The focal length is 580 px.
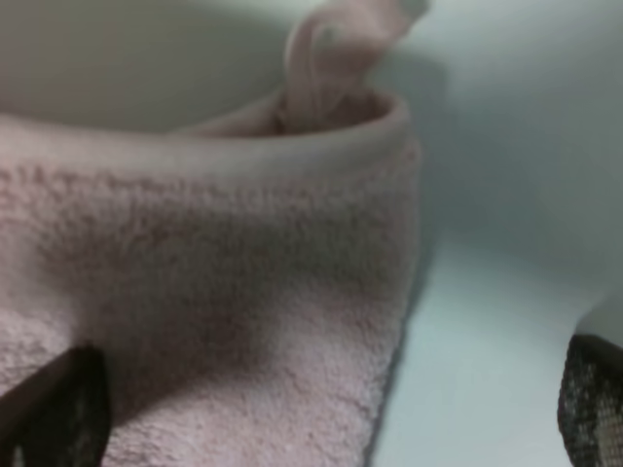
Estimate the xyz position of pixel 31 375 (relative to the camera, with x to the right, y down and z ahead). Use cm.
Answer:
(-4.9, 2.4, 10.4)

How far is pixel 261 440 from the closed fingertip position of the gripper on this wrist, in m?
0.019

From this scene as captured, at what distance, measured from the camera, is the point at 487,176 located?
0.104m

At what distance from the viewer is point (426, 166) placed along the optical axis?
0.342 feet

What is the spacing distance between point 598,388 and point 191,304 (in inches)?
2.92

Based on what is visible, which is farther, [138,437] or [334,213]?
[138,437]

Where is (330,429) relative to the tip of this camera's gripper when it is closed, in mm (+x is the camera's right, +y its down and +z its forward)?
(0, 9, 2)

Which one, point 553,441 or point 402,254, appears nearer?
point 402,254

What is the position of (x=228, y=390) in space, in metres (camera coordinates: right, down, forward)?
(-0.016, 0.030, 0.117)

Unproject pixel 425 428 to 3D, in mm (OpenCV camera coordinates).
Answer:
(25, 42, 130)

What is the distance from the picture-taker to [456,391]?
125 mm

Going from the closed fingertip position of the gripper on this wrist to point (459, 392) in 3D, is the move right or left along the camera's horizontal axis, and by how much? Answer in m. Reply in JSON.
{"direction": "right", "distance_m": 0.027}

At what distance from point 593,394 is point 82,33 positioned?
109mm

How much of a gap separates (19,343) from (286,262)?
0.051 m

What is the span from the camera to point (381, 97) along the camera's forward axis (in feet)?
0.321

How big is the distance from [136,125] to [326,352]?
2.15 inches

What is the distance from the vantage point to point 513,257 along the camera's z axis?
11.0 centimetres

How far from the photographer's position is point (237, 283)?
0.104 metres

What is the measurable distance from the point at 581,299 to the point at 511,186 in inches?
1.09

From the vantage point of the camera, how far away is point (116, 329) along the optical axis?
0.107 metres

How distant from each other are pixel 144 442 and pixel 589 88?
4.18 inches

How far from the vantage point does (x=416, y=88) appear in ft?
0.323

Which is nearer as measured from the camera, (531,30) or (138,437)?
(531,30)

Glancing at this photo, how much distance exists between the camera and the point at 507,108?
99 millimetres
